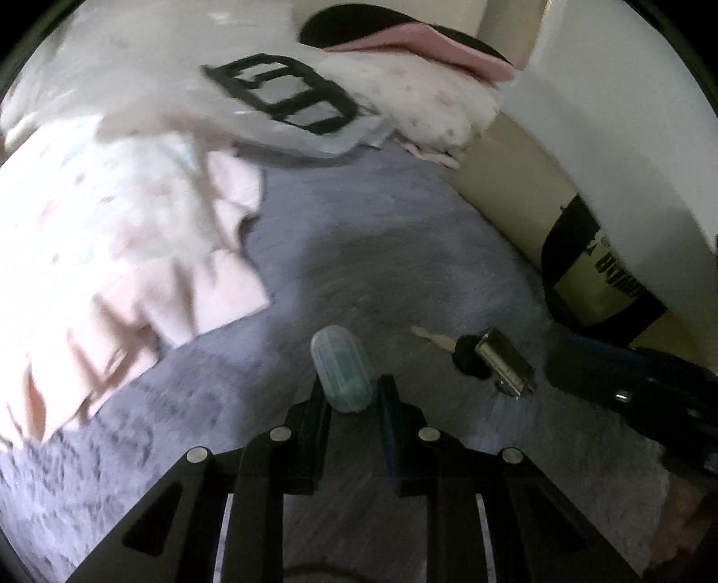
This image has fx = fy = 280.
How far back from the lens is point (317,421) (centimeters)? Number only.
8.7
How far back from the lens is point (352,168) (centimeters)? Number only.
23.5
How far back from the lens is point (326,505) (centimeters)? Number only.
10.5
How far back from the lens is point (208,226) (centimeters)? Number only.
13.8
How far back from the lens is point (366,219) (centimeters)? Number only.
20.1
